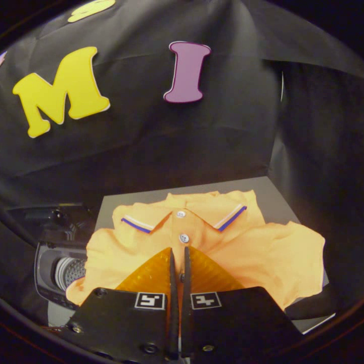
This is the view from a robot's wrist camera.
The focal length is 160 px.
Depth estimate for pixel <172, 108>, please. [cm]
It's about 52.8 cm away.
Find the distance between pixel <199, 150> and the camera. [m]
It's 0.700 m away.
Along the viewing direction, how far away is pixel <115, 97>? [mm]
I'd estimate 428 mm.
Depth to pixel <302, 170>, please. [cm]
Somewhere near 46.5 cm.
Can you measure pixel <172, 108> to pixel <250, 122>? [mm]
Somewhere around 301 mm.
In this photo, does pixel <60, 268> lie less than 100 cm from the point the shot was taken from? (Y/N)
Y
